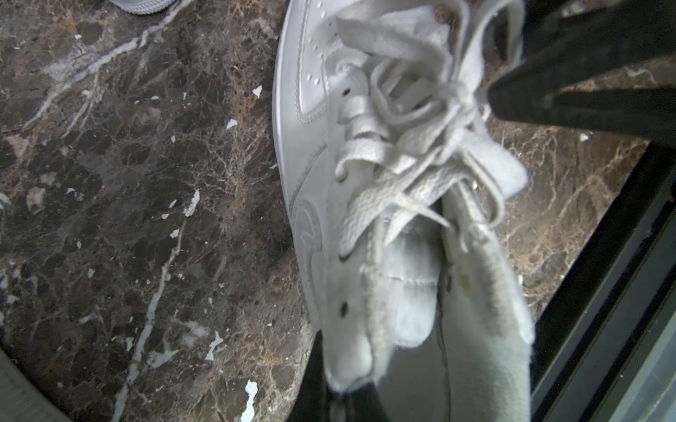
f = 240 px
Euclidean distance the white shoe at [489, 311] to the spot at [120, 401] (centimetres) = 22.8
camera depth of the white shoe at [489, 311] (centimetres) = 6.1
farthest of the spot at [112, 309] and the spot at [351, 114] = spot at [112, 309]
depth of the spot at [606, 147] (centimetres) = 17.9
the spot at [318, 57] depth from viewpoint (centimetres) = 11.3
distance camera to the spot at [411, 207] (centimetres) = 6.4
